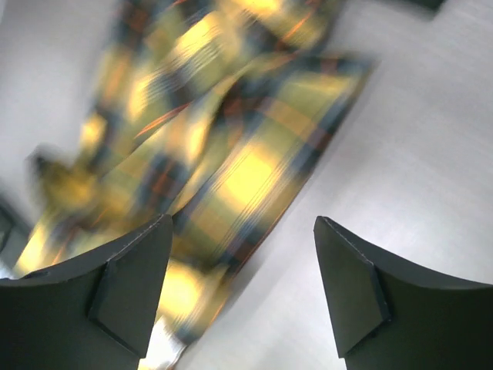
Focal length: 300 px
Query: What is the depth gap between the gripper fingertips and the plaid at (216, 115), along the approach direction only? Reply in plain English.
Result: The forward offset of the plaid from the gripper's fingertips along the approach axis is 142 millimetres.
Query: Would the tool's pointing direction hit within 20 millimetres of the plaid? Return a boolean.
Result: False
